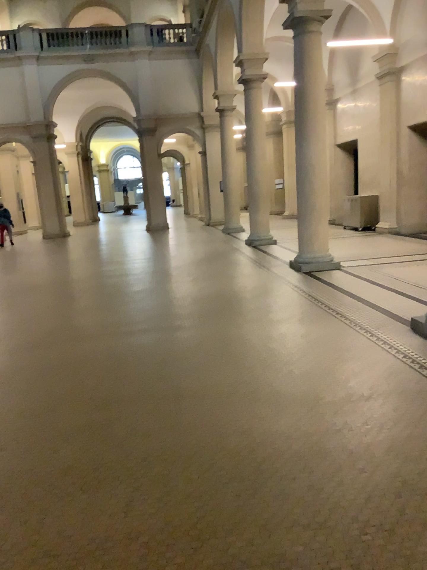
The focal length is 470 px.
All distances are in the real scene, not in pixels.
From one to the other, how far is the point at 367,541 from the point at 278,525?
0.39 metres

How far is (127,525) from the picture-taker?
226 centimetres

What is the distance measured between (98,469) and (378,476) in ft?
5.11

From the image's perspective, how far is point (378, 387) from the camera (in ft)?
11.6

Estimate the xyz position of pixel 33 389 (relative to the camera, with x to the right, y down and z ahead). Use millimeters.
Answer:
(-1493, 923, 3947)

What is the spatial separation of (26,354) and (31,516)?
8.84ft

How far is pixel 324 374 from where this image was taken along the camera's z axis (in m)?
3.86

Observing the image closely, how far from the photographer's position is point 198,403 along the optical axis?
351cm

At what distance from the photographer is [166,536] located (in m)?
2.18

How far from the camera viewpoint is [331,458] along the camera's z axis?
2701 millimetres

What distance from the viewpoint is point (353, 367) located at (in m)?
3.94

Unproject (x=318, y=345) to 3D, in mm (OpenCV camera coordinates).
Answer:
(1006, 632, 4516)

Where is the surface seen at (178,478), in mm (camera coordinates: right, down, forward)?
(-190, 1097, 2602)

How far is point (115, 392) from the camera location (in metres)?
3.81

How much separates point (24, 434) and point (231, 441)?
142cm

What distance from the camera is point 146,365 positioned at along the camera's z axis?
14.3 ft

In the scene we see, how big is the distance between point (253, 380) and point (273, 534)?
1.72 metres
